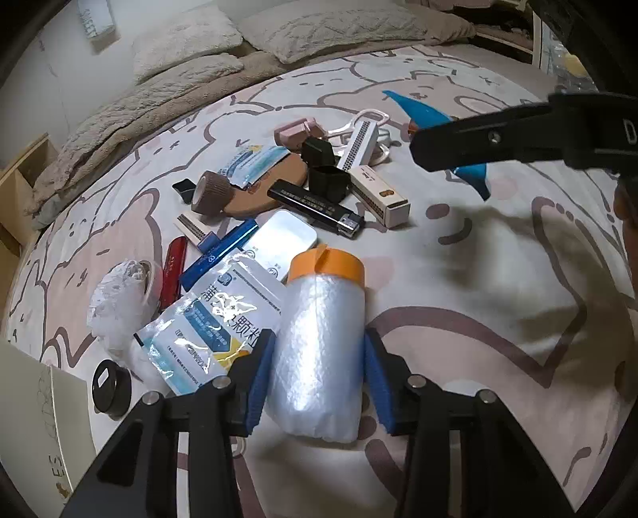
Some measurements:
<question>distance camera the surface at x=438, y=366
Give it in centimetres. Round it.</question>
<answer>11 centimetres</answer>
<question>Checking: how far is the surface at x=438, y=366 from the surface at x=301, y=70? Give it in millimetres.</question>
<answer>705 millimetres</answer>
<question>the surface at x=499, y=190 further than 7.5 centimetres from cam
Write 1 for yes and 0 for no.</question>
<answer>1</answer>
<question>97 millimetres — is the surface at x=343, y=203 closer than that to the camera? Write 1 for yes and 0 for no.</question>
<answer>0</answer>
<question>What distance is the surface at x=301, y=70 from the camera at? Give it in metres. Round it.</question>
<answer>0.48 metres</answer>
